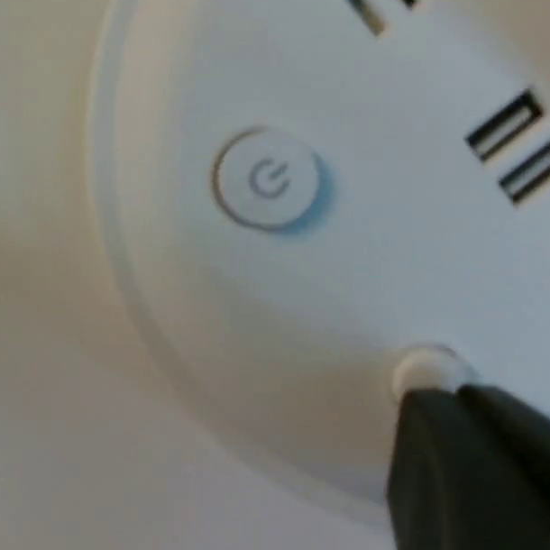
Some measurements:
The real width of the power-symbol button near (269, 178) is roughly 2 cm.
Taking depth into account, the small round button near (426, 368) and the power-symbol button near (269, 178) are 4 cm apart.
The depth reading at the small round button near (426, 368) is 14 cm.
